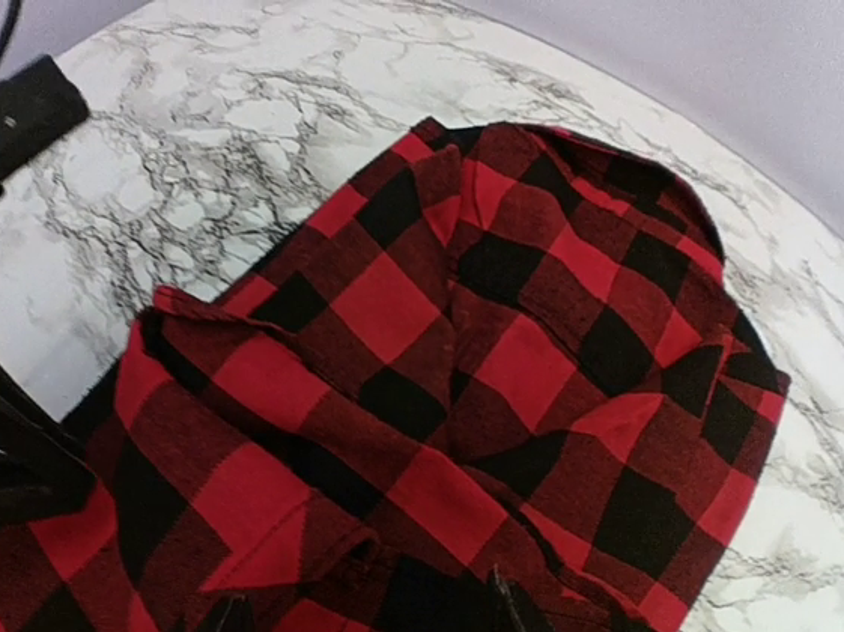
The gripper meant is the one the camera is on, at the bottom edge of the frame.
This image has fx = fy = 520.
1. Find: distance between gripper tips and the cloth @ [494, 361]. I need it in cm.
15.6 centimetres.
